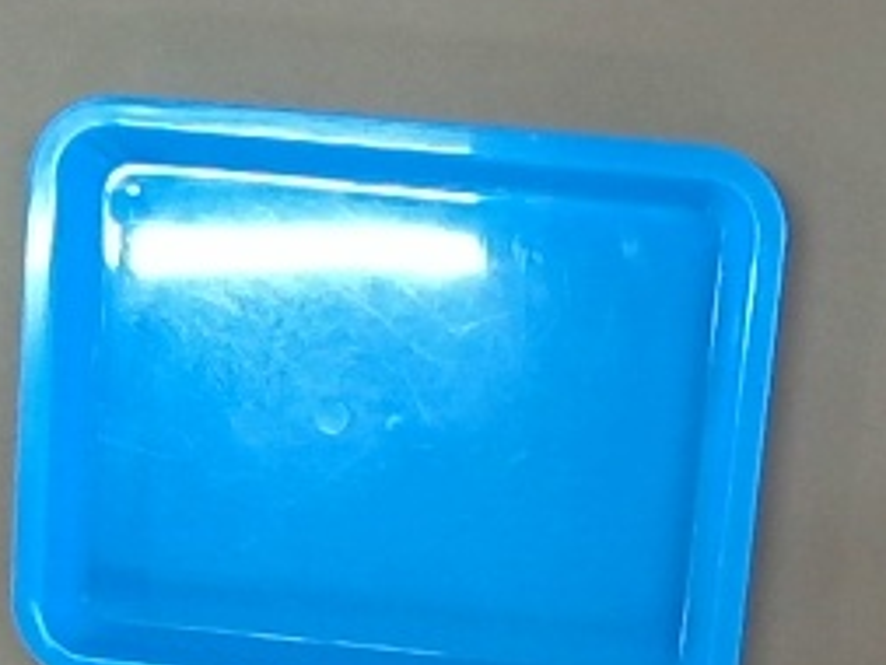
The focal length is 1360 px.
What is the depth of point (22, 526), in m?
0.622
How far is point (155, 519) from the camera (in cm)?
64.0
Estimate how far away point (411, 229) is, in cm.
61.7
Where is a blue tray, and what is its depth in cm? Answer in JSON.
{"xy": [393, 407], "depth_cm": 62.8}
